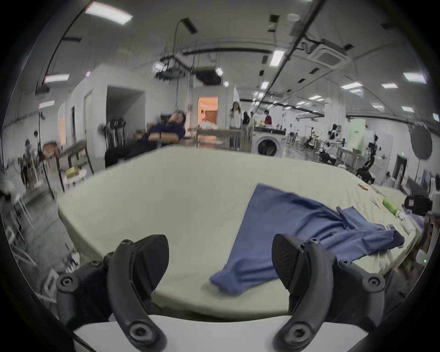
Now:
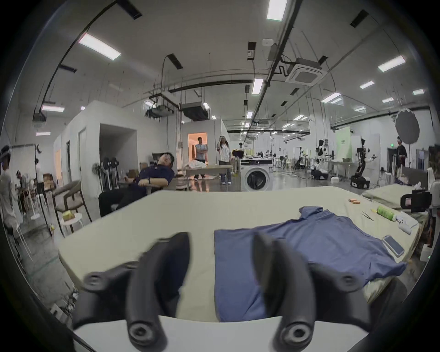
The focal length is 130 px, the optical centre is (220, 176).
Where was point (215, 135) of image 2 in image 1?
[227, 101]
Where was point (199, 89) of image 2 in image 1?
[213, 54]
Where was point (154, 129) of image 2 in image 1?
[164, 91]
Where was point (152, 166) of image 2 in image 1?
[162, 124]
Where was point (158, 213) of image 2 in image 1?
[171, 164]
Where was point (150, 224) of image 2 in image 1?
[163, 174]
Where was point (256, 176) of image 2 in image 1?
[267, 144]
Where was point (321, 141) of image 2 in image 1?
[335, 125]
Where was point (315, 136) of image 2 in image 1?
[329, 119]
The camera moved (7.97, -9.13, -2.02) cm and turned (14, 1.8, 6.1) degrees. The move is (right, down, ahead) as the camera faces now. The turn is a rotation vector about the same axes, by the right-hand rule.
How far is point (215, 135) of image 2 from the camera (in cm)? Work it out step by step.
Match in image 1: (227, 101)
Lens distortion: too large to triangulate
Depth ≈ 711.7 cm
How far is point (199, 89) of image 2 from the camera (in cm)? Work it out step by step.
Match in image 1: (213, 54)
Lens distortion: too large to triangulate
Depth ≈ 695.8 cm
